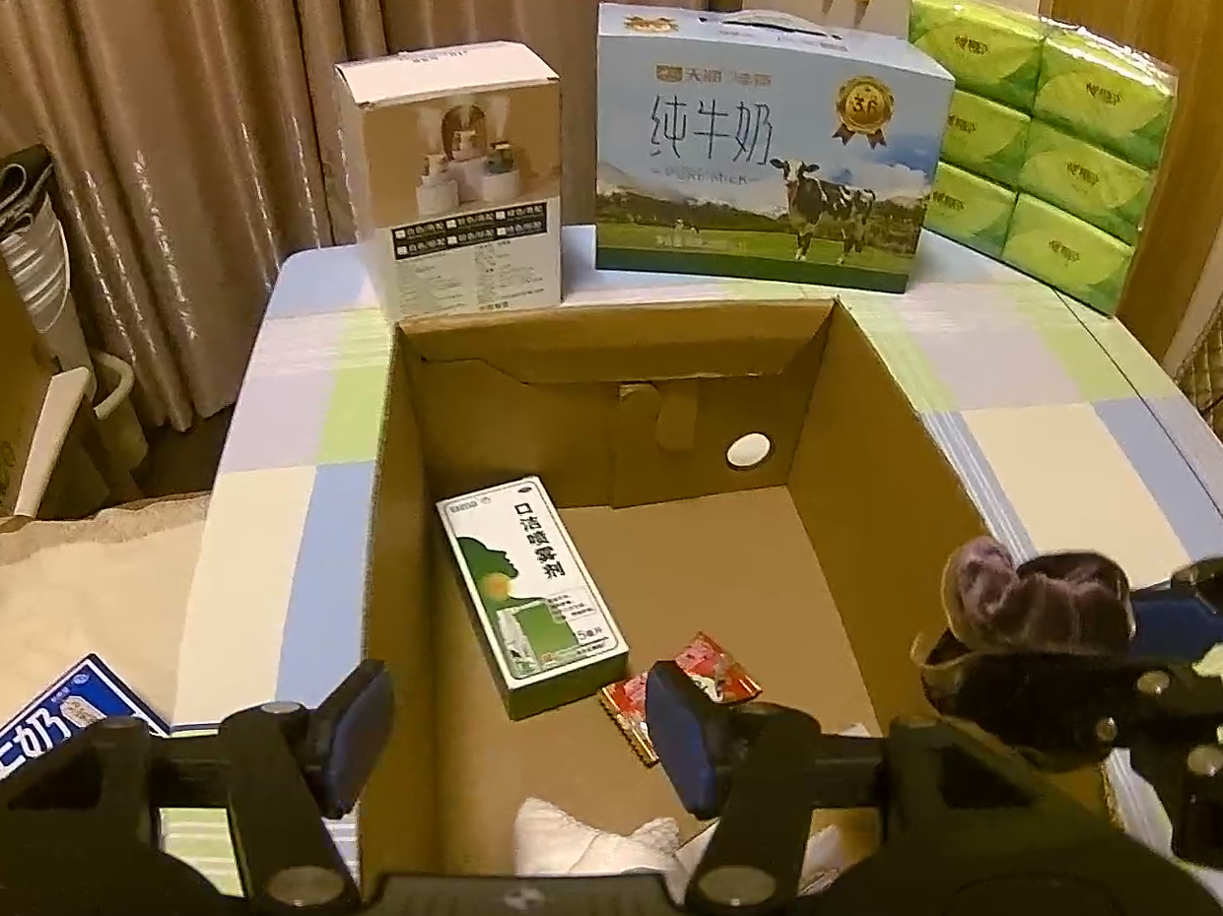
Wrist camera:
If only a small patch of counter is free, is the green-and-white spray carton at pixel x=531, y=596 the worse one to put there rather than the blue milk carton at pixel x=769, y=158?
A: no
B: yes
Answer: A: no
Centered and lined up on top of the green-and-white spray carton at pixel x=531, y=596, would the blue milk carton at pixel x=769, y=158 extend past both ends of it?
A: yes
B: no
Answer: A: yes
